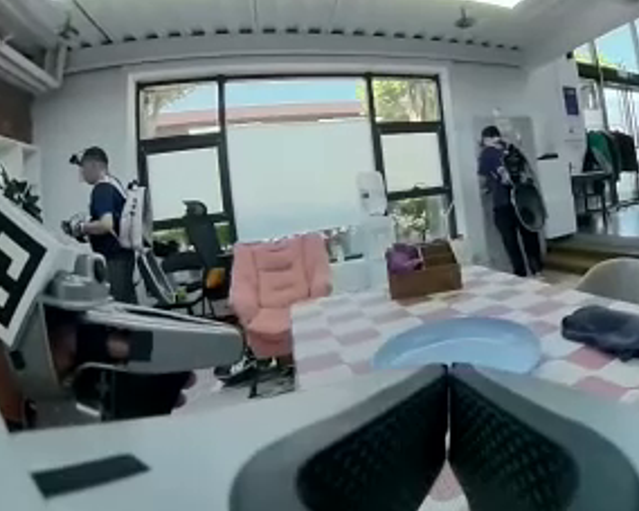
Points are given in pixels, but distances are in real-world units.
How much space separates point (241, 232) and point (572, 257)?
370.4 cm

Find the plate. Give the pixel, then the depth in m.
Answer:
(462, 343), 0.546 m

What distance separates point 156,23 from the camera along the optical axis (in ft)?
9.552

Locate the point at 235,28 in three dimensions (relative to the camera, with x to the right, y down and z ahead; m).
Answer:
(-1.011, -2.220, 3.154)

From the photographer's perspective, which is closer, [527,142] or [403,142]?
[527,142]

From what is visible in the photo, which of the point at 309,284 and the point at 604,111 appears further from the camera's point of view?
the point at 604,111

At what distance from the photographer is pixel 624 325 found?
1.186 feet

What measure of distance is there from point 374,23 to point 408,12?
405mm

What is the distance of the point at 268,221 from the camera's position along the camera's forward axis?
3951mm

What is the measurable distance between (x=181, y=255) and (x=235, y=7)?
93.07 inches

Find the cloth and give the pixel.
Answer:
(619, 334)

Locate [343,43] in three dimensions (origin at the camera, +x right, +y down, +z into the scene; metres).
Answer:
(0.123, -2.301, 3.365)

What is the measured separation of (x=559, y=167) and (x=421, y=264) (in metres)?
3.763

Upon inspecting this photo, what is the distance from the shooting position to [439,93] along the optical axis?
3.861 meters

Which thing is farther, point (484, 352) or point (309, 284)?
point (309, 284)

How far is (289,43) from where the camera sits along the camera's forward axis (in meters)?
3.330

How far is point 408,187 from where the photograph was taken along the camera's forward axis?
404.1cm

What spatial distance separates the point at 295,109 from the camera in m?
3.808

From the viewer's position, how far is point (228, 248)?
3.896m
